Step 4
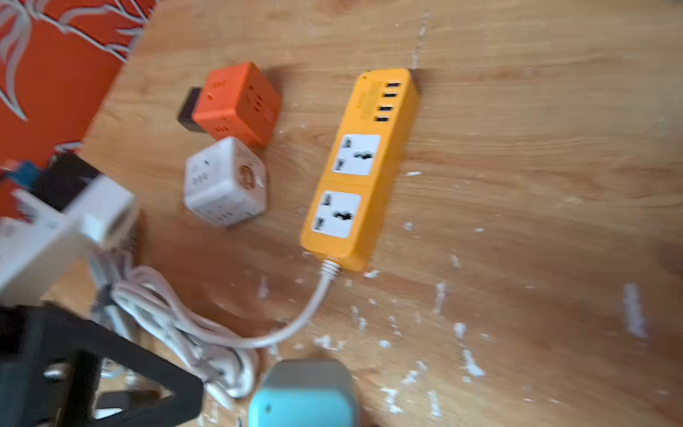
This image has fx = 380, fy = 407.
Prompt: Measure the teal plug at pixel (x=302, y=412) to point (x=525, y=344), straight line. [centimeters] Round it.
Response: ~20 cm

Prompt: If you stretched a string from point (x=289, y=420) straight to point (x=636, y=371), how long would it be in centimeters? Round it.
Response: ~21 cm

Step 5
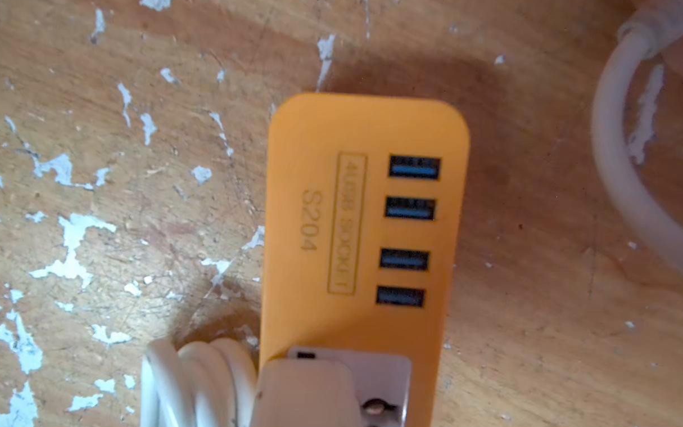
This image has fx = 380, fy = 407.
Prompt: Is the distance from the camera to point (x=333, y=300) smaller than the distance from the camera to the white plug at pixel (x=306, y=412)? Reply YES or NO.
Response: NO

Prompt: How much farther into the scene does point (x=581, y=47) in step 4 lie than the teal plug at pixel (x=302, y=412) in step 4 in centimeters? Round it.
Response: ~22 cm

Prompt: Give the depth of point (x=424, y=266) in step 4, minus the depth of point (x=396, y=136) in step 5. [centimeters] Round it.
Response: 18 cm

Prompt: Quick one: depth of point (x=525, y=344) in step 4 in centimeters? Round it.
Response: ~23 cm

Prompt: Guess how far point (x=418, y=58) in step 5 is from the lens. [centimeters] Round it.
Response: ~12 cm

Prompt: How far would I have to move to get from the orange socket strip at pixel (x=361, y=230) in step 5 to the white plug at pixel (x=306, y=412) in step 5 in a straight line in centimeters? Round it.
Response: ~4 cm

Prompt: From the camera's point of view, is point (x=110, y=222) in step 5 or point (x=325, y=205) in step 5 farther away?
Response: Point (x=110, y=222) in step 5

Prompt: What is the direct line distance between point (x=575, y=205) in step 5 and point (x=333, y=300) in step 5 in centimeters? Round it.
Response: ~9 cm

